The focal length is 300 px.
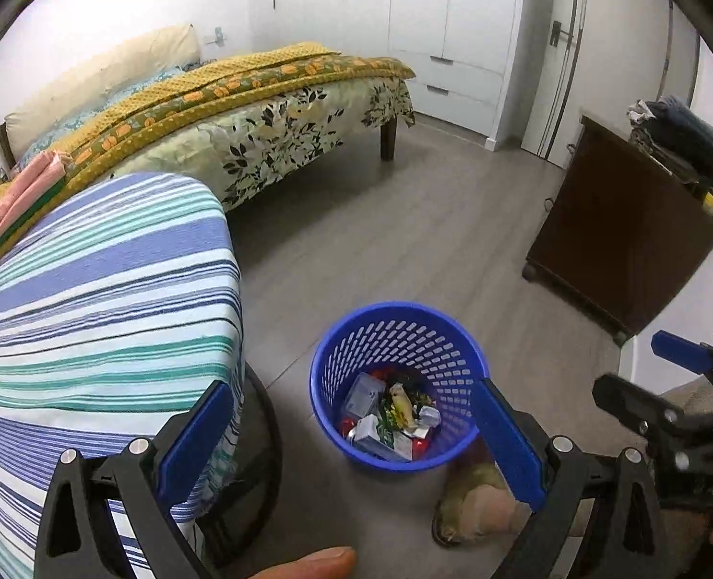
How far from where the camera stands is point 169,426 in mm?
72

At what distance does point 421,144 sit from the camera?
4.885ft

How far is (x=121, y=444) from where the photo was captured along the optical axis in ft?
0.395

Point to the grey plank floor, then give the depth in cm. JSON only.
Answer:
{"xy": [401, 232], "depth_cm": 97.2}

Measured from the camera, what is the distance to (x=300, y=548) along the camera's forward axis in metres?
0.399

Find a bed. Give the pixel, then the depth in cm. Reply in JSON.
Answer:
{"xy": [267, 127], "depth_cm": 67.8}

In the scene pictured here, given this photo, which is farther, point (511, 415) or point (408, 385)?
point (408, 385)

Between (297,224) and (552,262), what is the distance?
33.38 inches

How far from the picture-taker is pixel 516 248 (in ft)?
3.156

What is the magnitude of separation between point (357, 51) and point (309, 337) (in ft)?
6.625

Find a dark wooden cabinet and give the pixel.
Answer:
(627,242)

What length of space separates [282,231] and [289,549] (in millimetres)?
900

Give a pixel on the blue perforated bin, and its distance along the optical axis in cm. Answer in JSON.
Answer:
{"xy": [397, 391], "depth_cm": 52.1}

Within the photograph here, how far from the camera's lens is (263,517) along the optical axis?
0.434 meters

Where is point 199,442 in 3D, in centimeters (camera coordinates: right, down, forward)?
(-5.1, 4.9, 7.7)

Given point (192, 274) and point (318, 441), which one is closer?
point (192, 274)

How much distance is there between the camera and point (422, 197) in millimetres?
1121

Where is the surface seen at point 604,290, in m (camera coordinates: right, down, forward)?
(0.778, -0.009, 0.677)

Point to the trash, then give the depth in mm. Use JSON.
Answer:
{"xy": [392, 422], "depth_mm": 491}

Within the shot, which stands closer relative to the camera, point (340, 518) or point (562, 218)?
point (340, 518)

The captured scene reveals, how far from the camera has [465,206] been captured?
43.32 inches

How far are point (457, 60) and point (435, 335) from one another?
171.6 centimetres
